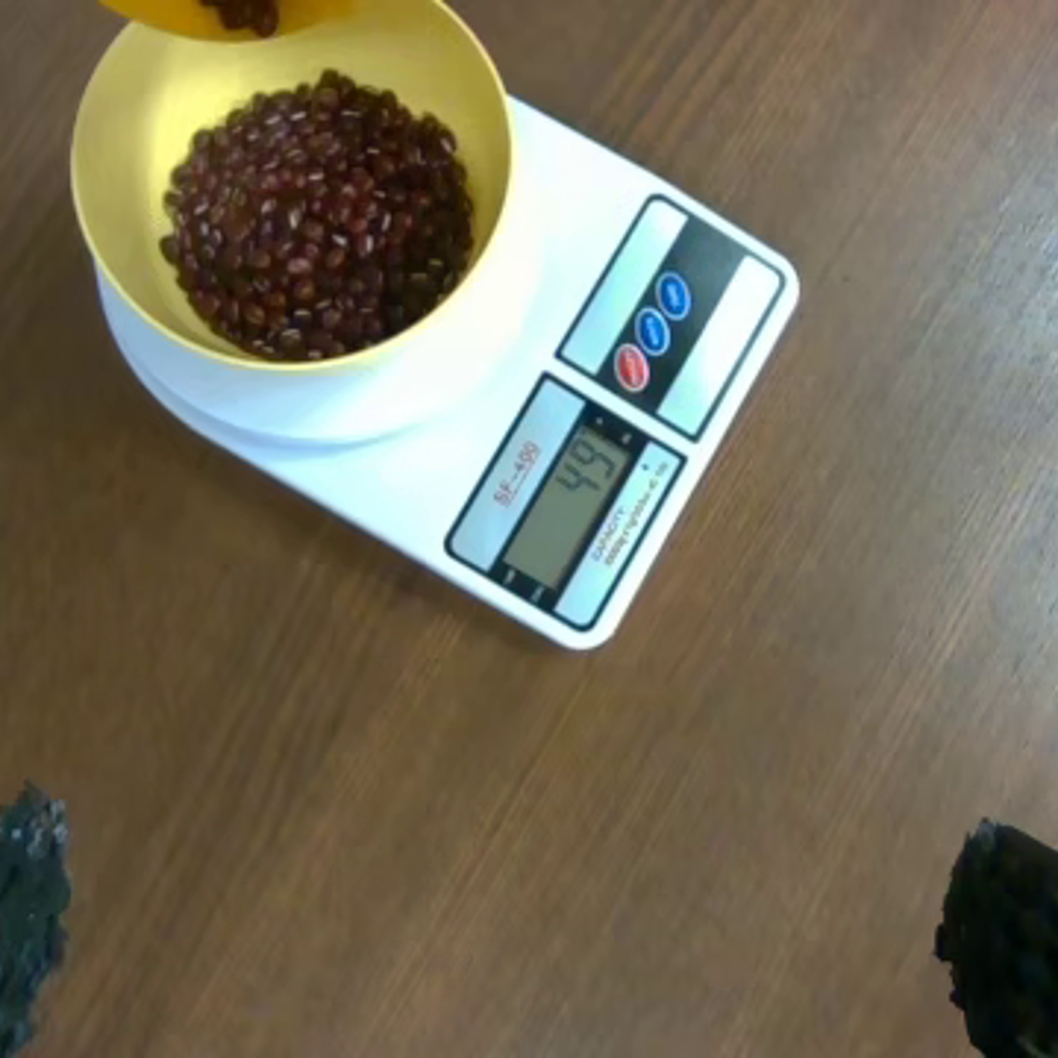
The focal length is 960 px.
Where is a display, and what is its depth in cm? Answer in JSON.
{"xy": [542, 548], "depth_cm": 31.0}
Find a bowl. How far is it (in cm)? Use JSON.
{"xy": [171, 83], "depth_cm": 27.9}
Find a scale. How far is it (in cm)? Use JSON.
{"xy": [509, 451], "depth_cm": 31.0}
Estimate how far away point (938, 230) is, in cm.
34.8
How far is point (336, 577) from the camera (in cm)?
32.7
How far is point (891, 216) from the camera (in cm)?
34.8
